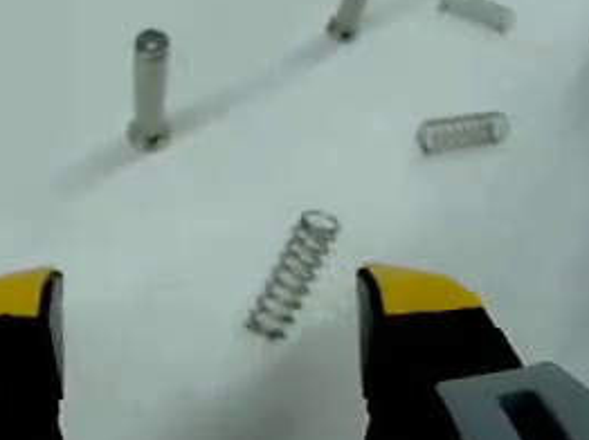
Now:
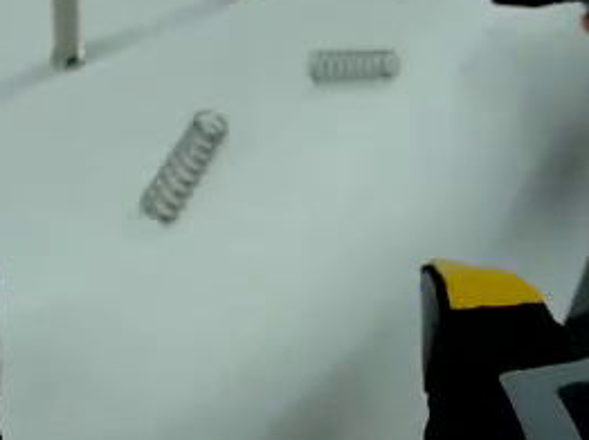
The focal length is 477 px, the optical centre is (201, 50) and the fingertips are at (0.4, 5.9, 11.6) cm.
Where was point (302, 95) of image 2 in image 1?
[410, 168]
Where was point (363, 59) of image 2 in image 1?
[472, 124]
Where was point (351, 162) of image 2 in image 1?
[461, 250]
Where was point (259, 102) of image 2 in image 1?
[367, 180]
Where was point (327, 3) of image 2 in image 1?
[428, 48]
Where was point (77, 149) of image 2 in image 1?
[170, 253]
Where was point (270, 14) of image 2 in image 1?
[371, 66]
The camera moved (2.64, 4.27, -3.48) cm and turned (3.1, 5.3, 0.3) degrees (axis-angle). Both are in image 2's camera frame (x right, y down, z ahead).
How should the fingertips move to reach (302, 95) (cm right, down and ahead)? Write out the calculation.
In image 1: (410, 168)
Lens distortion: too large to triangulate
Estimated depth ≈ 23.9 cm
Right of the camera = (x - centre x) × depth / focal length = (302 - 201) × 23.9 / 477 = 5.1 cm
Down from the camera = (y - centre y) × depth / focal length = (95 - 50) × 23.9 / 477 = 2.3 cm
From the fingertips = (right, down, depth) - fingertips = (5.1, 2.3, 23.9) - (0.4, 5.9, 11.6) = (4.7, -3.6, 12.3) cm
Between the fingers? no
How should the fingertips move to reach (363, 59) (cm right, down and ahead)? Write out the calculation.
In image 1: (472, 124)
Lens distortion: too large to triangulate
Estimated depth ≈ 25.6 cm
Right of the camera ≈ 9.0 cm
Down from the camera ≈ 0.5 cm
From the fingertips = (right, down, depth) - fingertips = (9.0, 0.5, 25.6) - (0.4, 5.9, 11.6) = (8.6, -5.4, 14.0) cm
Between the fingers? no
